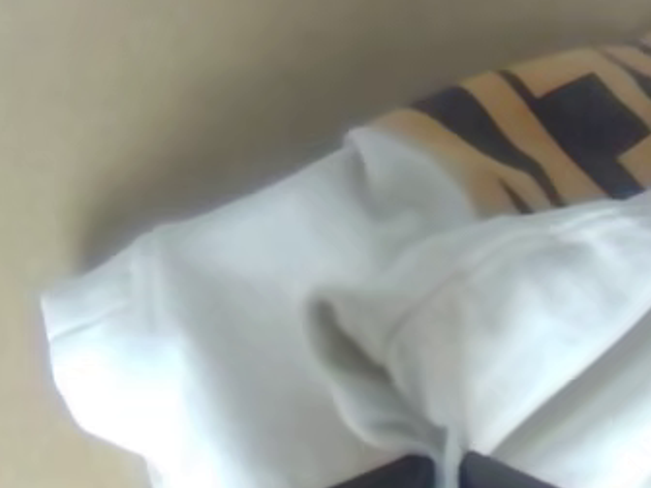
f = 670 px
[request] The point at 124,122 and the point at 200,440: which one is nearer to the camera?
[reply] point at 200,440
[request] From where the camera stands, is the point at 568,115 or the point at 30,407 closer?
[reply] point at 30,407
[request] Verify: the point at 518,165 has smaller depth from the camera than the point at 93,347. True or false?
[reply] false
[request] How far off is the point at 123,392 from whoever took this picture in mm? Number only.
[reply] 159
